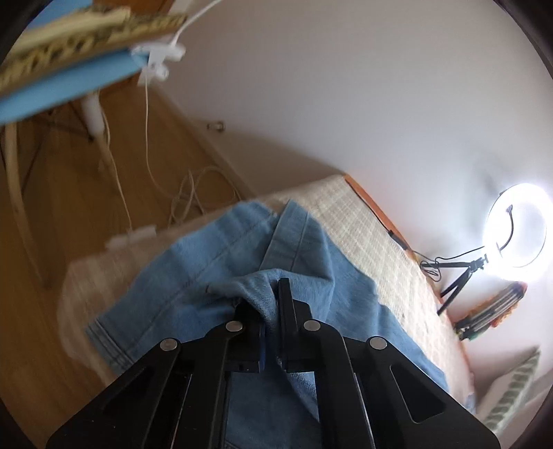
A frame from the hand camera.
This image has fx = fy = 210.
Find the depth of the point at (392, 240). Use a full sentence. From the lens, the point at (392, 240) is about 40.8 cm away.
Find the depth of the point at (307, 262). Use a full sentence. From the lens, the point at (307, 262) is about 17.7 cm away.
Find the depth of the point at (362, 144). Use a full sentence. From the lens, the point at (362, 144) is about 49.5 cm away.
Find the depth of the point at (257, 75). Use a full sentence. From the lens, the point at (257, 75) is about 57.0 cm away.
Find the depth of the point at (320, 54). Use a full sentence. From the lens, the point at (320, 54) is about 44.4 cm away.
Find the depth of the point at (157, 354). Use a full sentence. From the lens, the point at (157, 354) is about 5.6 cm away.
